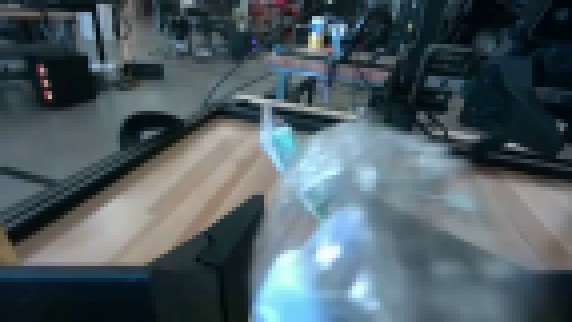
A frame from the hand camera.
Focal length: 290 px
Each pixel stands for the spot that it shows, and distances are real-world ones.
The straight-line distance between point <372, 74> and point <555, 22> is one hundred thirty-five centimetres.
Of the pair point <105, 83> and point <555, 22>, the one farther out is point <105, 83>.
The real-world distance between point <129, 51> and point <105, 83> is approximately seventy-nine centimetres.
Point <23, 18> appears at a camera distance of two hundred ninety-three centimetres.
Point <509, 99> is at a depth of twenty-one centimetres.
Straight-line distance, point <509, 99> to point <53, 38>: four hundred twenty-six centimetres.
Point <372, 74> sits one hundred forty-nine centimetres from the camera.
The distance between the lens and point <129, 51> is four hundred eight centimetres.
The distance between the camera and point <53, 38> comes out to three hundred seventeen centimetres.
